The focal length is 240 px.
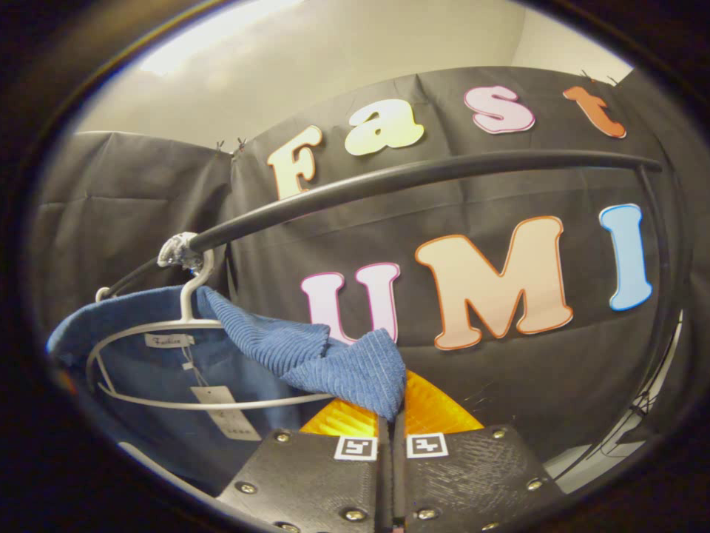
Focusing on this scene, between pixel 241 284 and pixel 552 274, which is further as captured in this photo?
pixel 241 284

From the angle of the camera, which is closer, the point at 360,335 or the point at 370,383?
the point at 370,383

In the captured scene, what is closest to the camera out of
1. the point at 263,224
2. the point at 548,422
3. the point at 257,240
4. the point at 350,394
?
the point at 350,394

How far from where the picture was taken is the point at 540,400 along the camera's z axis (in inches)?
14.46

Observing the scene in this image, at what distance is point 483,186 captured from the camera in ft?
1.51

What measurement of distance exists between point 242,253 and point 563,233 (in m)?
1.01

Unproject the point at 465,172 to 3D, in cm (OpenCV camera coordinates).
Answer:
(7.4, -7.5, 13.8)

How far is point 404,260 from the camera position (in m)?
0.56

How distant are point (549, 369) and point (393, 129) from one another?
834 millimetres

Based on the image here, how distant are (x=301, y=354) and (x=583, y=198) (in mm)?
640

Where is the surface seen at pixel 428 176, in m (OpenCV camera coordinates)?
(0.048, -0.071, 0.146)

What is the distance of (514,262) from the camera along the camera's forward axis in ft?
1.39

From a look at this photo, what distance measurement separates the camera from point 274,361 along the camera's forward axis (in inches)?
4.62

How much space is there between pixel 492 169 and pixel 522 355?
1.685ft

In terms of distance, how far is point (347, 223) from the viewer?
2.086 ft

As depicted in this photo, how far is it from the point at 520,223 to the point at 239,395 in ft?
1.87

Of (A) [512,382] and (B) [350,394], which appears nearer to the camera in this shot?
(B) [350,394]

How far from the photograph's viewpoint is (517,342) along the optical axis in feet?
1.39

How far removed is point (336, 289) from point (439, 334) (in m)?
0.30

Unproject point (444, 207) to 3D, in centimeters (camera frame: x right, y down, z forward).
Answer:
(20.4, -15.7, 50.3)

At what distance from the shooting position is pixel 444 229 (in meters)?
0.51

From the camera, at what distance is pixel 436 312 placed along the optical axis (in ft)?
1.69

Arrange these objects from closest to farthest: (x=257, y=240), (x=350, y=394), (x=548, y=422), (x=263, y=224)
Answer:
1. (x=350, y=394)
2. (x=263, y=224)
3. (x=548, y=422)
4. (x=257, y=240)
